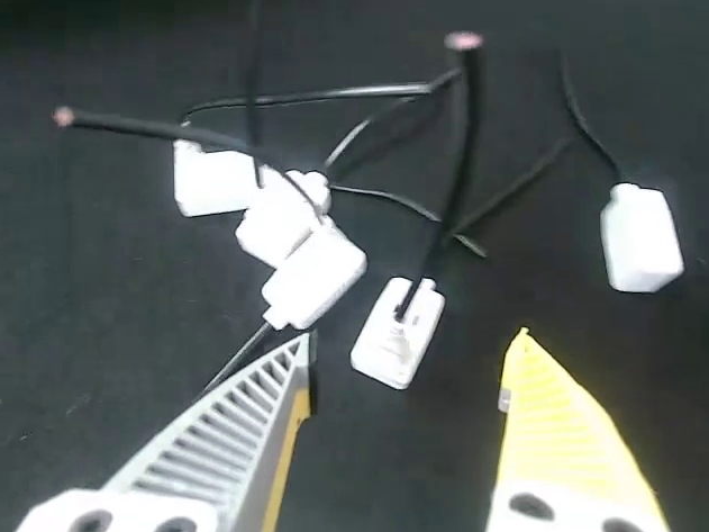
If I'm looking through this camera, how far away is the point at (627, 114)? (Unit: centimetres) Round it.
31 centimetres from the camera.
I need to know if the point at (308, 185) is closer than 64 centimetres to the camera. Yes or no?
yes
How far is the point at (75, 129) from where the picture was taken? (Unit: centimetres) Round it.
Somewhere near 31 centimetres.
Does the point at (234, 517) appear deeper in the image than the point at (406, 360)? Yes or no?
no
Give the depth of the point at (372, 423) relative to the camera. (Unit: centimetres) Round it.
Looks like 25 centimetres.
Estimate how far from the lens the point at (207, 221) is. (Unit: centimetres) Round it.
The depth is 29 centimetres.
